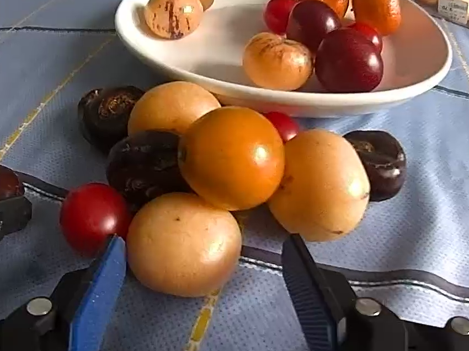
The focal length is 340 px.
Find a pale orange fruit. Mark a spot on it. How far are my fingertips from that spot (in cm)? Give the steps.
Where the fingertips would meet: at (204, 250), depth: about 12.9 cm
Pale orange fruit: at (184, 244), depth: about 11.7 cm
Forward = object depth - fingertip depth = 11.7 - 12.9 = -1.2 cm
Right of the fingertips: about -0.7 cm
Down from the fingertips: about -0.6 cm
Straight-line distance = sqrt(forward^2 + right^2 + down^2) = sqrt((-1.2)^2 + (-0.7)^2 + (-0.6)^2) = 1.5 cm
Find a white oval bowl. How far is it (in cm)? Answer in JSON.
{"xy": [428, 81], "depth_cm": 15.4}
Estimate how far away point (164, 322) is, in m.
0.124
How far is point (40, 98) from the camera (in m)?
0.229
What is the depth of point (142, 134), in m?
0.142
